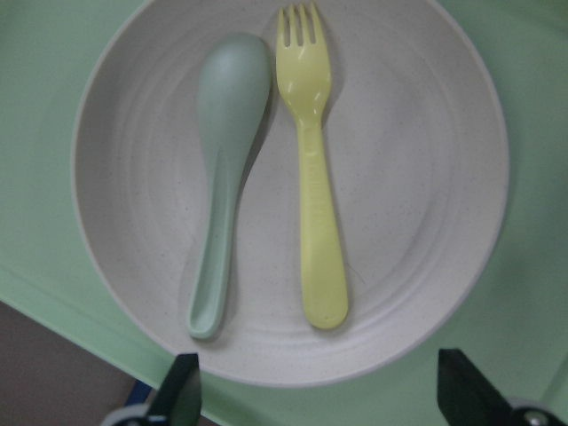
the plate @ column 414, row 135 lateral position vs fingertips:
right by 5.2 centimetres
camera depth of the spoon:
19.5 centimetres
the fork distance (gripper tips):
13.6 centimetres
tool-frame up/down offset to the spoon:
up by 11.8 centimetres
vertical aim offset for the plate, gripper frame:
up by 9.2 centimetres
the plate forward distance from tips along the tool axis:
5.6 centimetres
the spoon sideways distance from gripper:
left by 3.6 centimetres
